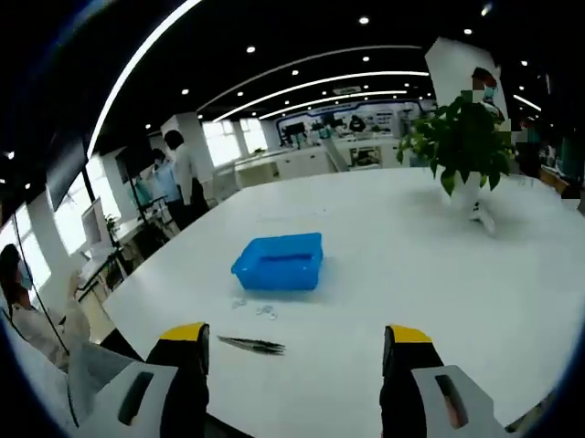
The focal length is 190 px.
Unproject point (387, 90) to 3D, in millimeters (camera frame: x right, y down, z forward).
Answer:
(2505, -3902, 3750)

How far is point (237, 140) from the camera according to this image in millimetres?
4904

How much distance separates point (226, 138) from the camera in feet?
15.06

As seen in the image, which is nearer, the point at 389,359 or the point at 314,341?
the point at 389,359

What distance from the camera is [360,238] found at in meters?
0.43

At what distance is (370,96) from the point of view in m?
3.99

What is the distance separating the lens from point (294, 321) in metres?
0.27

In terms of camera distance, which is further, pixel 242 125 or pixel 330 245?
pixel 242 125

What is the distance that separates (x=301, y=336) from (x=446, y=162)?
48.6cm

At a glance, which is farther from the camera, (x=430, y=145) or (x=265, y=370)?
(x=430, y=145)

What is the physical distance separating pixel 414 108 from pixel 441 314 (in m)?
5.33

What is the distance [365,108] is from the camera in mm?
4215

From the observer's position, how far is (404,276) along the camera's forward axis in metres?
0.30

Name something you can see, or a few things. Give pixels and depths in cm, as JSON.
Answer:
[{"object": "tweezers", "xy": [251, 343], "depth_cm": 23.9}]

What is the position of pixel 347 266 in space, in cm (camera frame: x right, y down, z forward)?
(10.0, 6.5, 35.6)

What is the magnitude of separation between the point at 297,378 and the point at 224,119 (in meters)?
5.68

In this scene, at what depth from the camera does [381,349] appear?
0.20 m

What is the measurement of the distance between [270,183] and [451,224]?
0.86m
